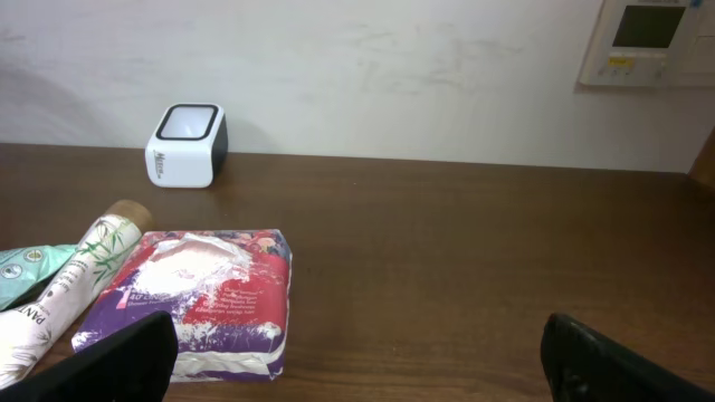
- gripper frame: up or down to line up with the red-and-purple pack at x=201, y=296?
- down
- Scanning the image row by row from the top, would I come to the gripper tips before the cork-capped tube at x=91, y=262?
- no
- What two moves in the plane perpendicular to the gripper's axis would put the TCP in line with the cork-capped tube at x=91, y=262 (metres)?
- 0.227 m to the left; 0.106 m down
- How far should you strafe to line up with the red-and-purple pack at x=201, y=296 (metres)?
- 0.107 m to the left
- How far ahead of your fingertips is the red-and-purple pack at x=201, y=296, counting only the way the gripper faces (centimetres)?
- approximately 12.9 cm
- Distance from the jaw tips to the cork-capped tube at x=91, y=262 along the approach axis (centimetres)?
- approximately 18.4 cm
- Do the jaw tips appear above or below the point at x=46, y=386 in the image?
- above
